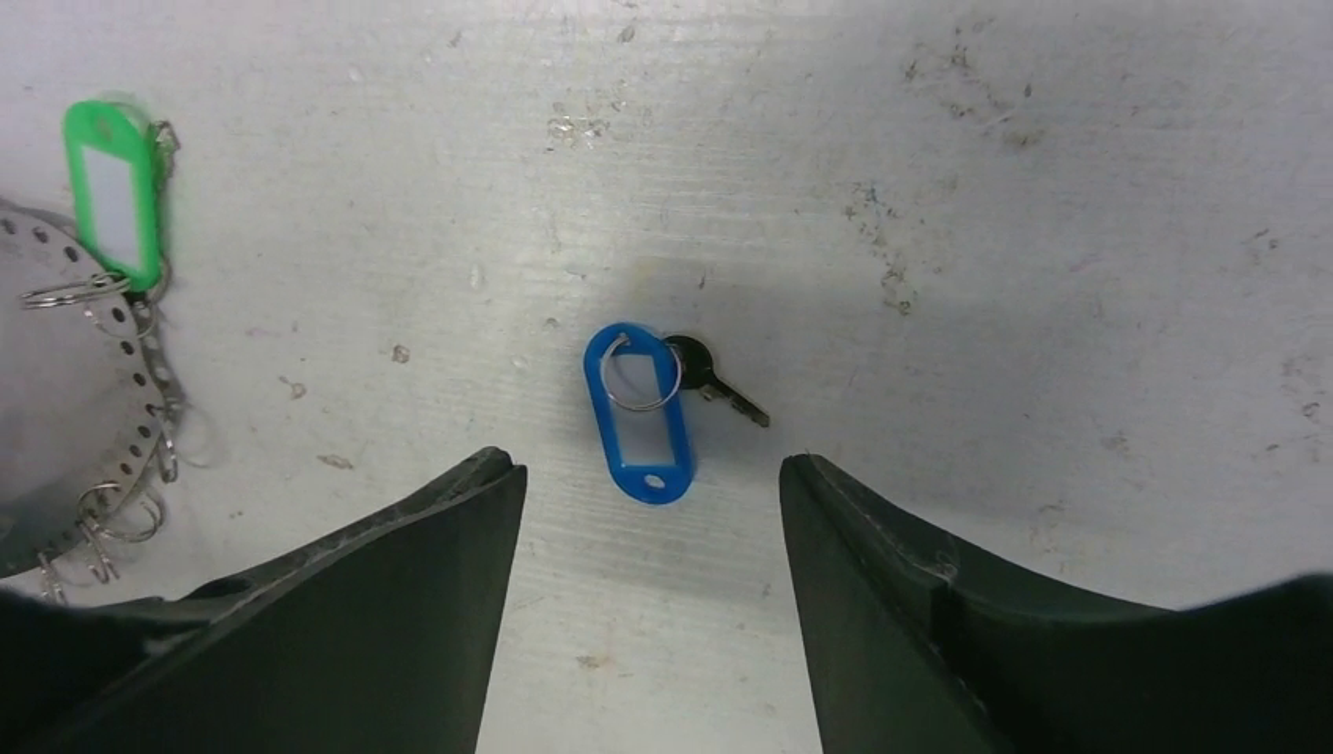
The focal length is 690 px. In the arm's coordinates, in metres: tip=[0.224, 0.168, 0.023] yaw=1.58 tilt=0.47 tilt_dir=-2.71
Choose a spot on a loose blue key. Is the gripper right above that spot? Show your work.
Loose blue key: pixel (637, 412)
Going straight down, the gripper lands at: (665, 416)
Offset right in the image ≈ -0.007 m
Offset up in the image ≈ 0.000 m
Image right, in the arm's axes = (cos(yaw), sin(yaw)) = (cos(1.58), sin(1.58)) = (-0.009, 1.000)
Image up, in the arm's axes = (-sin(yaw), cos(yaw)) = (-1.000, -0.009)
Move = offset right × image right + offset up × image up = -0.007 × (-0.009, 1.000) + 0.000 × (-1.000, -0.009) = (0.000, -0.007) m
New position = tip + move = (0.224, 0.168) + (0.000, -0.007) = (0.224, 0.161) m
Distance to move = √(0.000² + (-0.007)²) = 0.007 m
Lined up (within 0.02 m)? 0.007 < 0.02, so yes
